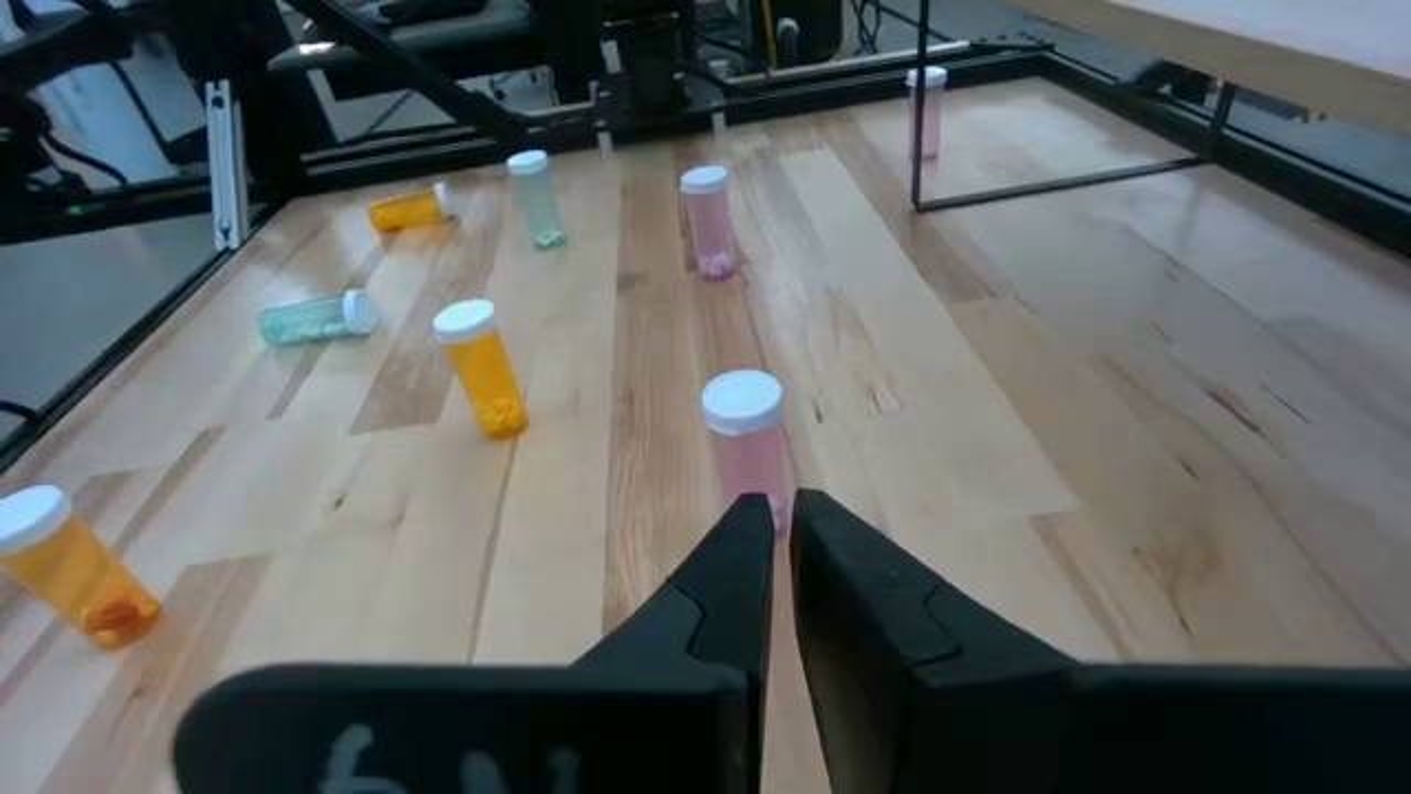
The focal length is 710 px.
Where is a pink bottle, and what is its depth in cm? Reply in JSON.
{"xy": [741, 395], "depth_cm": 23.3}
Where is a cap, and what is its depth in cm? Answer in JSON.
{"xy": [464, 323], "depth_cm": 29.9}
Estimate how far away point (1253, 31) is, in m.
0.189
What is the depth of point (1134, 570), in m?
0.232
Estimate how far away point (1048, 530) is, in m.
0.250
